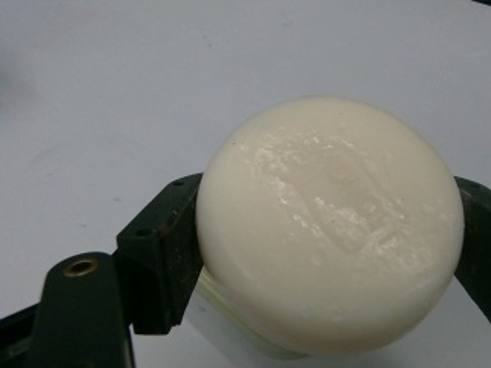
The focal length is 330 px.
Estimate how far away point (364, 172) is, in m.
0.07
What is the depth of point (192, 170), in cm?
20.8
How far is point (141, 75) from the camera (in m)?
0.26
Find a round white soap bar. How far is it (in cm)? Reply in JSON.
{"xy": [332, 218], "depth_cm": 7.0}
